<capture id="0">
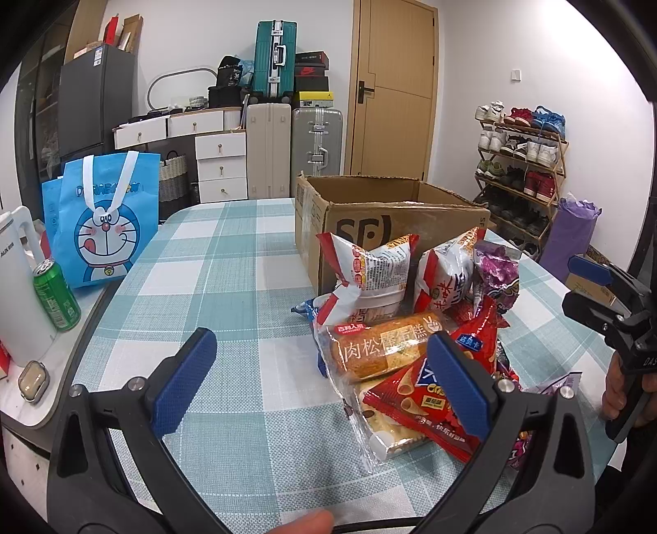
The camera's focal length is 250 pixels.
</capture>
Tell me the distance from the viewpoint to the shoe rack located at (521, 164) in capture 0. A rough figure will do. 1354 mm
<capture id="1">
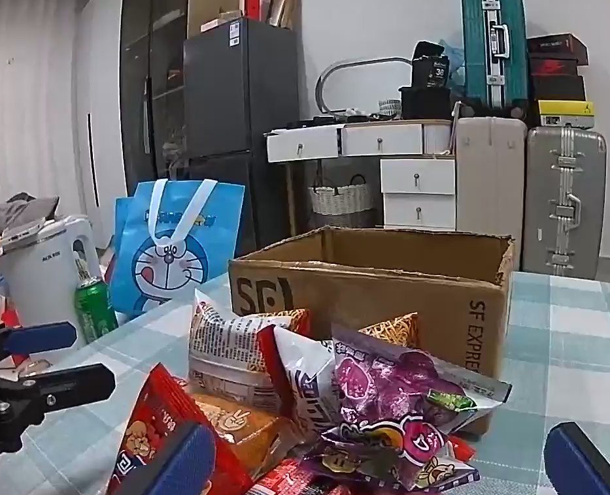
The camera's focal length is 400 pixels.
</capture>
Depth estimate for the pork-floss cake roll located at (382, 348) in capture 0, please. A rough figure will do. 178 mm
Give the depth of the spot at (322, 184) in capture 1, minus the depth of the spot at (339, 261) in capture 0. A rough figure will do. 2220 mm
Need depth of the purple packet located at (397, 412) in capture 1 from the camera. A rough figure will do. 142 mm
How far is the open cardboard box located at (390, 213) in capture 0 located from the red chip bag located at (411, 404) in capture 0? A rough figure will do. 173 mm
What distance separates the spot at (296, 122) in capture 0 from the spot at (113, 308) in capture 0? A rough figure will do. 1821 mm
